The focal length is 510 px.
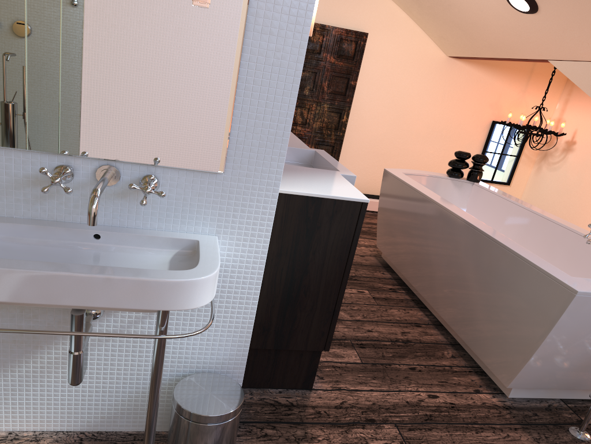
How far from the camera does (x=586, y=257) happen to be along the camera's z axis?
273 centimetres

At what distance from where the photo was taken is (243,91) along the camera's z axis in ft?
4.46

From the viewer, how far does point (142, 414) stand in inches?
68.9

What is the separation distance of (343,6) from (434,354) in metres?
3.34

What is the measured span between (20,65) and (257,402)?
4.67 ft

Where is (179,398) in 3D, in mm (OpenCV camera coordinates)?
(-350, 467, 1537)

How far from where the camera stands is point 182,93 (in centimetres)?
132

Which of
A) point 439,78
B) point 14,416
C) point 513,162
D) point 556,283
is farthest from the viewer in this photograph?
point 513,162

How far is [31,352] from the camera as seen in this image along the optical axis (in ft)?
5.13

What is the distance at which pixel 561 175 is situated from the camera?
16.8ft

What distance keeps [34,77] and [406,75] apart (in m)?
4.21

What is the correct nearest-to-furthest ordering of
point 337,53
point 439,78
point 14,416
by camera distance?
1. point 14,416
2. point 337,53
3. point 439,78

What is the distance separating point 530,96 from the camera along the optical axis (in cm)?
520

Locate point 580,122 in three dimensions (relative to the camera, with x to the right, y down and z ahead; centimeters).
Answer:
(276, -116, 495)

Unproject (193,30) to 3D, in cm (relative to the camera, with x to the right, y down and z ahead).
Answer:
(-25, -52, 127)

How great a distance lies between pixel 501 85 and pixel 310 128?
6.52ft

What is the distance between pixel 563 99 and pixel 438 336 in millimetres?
3666

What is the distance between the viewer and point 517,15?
329 centimetres

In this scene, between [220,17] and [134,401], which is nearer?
[220,17]

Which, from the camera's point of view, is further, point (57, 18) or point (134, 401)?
point (134, 401)

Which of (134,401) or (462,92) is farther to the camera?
(462,92)

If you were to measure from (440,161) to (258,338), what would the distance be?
12.8 feet

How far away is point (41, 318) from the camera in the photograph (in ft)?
4.99
